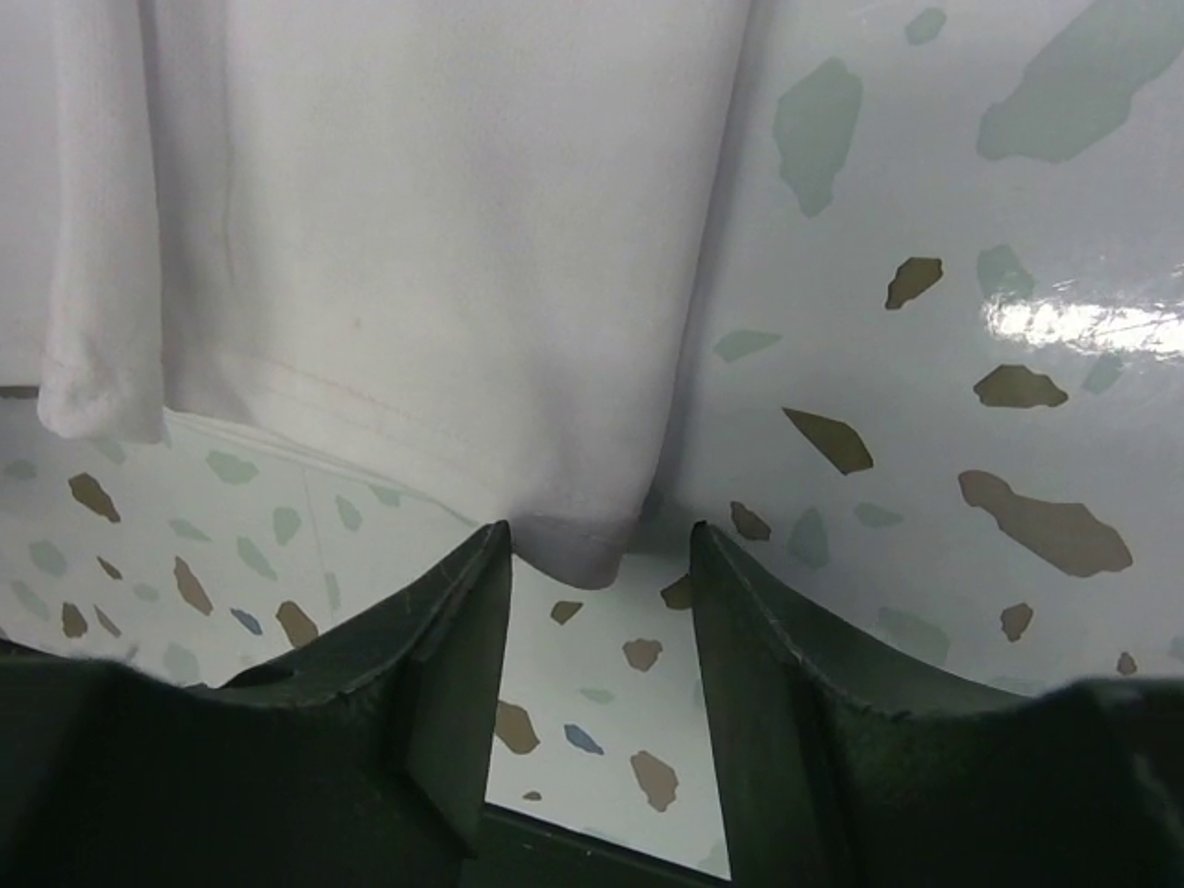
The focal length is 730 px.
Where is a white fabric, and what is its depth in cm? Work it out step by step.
Location: (430, 208)
Opposite edges: (57, 269), (689, 294)
Apparent span = sqrt((689 - 57)**2 + (294 - 269)**2) = 632 px
Actual span ~ 12.2 cm
Depth = focal length * actual span / apparent span = 730 * 12.2 / 632 = 14.1 cm
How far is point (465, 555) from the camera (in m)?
0.125
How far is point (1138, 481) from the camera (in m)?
0.118
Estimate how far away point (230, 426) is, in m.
0.185
